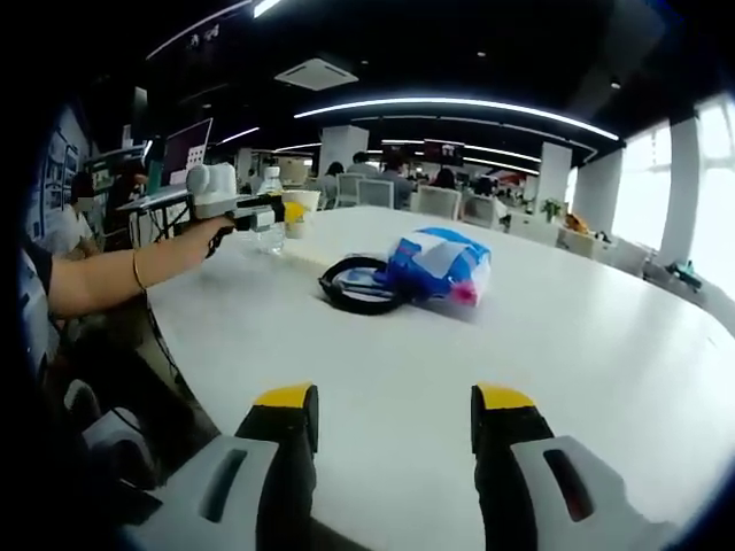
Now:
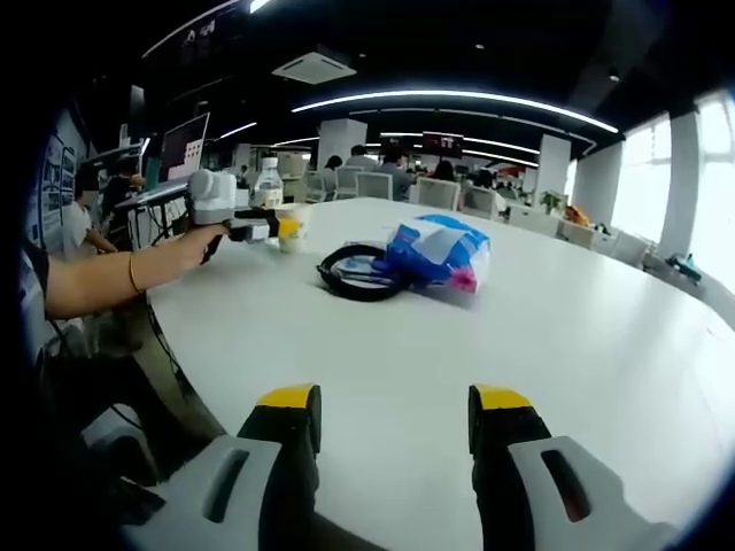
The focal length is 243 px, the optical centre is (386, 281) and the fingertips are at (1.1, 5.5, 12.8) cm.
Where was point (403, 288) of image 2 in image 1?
[404, 301]
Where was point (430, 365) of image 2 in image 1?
[430, 378]
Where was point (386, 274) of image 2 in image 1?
[387, 287]
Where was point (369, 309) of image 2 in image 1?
[369, 322]
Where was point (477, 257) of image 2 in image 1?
[478, 271]
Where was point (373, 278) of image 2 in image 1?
[375, 291]
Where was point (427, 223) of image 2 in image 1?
[428, 236]
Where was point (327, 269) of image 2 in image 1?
[329, 281]
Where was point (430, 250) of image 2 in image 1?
[431, 264]
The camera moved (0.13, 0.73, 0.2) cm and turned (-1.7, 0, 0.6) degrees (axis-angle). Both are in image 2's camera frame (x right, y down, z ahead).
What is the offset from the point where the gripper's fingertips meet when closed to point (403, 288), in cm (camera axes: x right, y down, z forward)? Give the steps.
Match in image 1: (404, 301)
Lens distortion: small
Without the rotation = (404, 301) rotated by (1.7, 0, -0.6) degrees = (404, 294)
Disparity in y = 294 - 288 = 6 px, too small to triangulate
Estimated depth ≈ 32.0 cm
Right of the camera = (x - centre x) · depth / focal length = (403 - 386) · 32.0 / 243 = 2.2 cm
Down from the camera = (y - centre y) · depth / focal length = (288 - 281) · 32.0 / 243 = 0.9 cm
Offset = (right, down, depth) - fingertips = (2.2, 0.9, 32.0) - (1.1, 5.5, 12.8) = (1.1, -4.6, 19.2) cm
Would the fingertips close on that exact spot? no
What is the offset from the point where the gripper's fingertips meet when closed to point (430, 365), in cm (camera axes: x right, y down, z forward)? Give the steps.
Match in image 1: (430, 378)
Lens distortion: small
Without the rotation = (430, 378) rotated by (1.7, 0, -0.6) degrees = (430, 369)
Disparity in y = 369 - 365 = 4 px, too small to triangulate
Estimated depth ≈ 20.4 cm
Right of the camera ≈ 3.9 cm
Down from the camera ≈ 7.5 cm
Offset = (right, down, depth) - fingertips = (3.9, 7.5, 20.4) - (1.1, 5.5, 12.8) = (2.8, 2.0, 7.6) cm
Would the fingertips close on that exact spot? no
